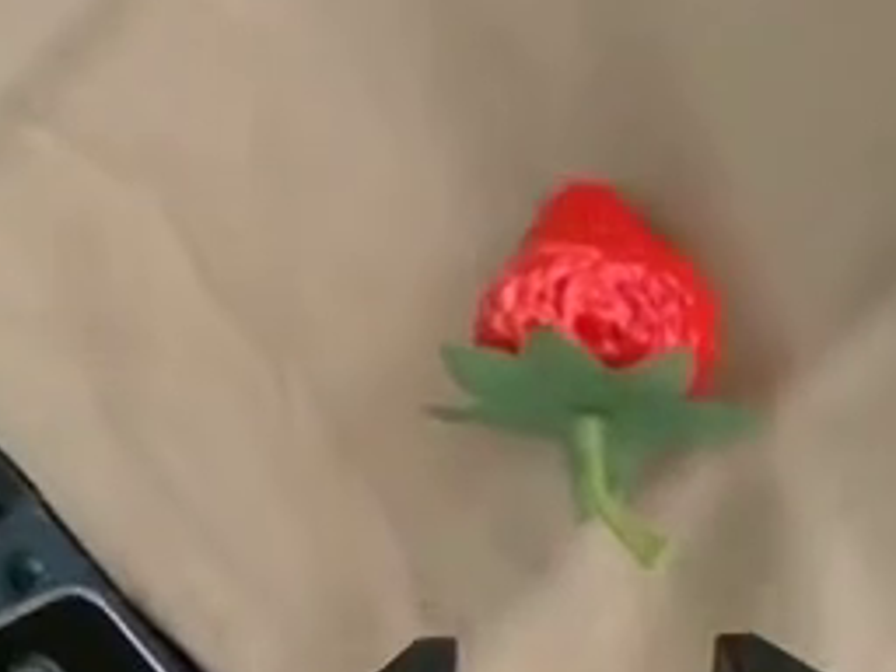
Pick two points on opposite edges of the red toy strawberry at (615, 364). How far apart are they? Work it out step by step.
Physical size ≈ 3.0 cm
Endpoints: (557, 444), (689, 263)
Apparent size = √((689 - 557)² + (444 - 263)²) = 224 px
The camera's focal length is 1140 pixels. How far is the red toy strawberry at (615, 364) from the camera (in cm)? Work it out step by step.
Distance from the camera = focal length × physical size / apparent size = 1140 × 3.0 / 224 = 15.3 cm
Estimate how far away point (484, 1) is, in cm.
16.9
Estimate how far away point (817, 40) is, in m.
0.159
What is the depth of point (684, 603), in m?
0.178
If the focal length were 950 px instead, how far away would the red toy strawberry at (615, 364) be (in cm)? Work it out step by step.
Distance from the camera = focal length × physical size / apparent size = 950 × 3.0 / 224 = 12.7 cm
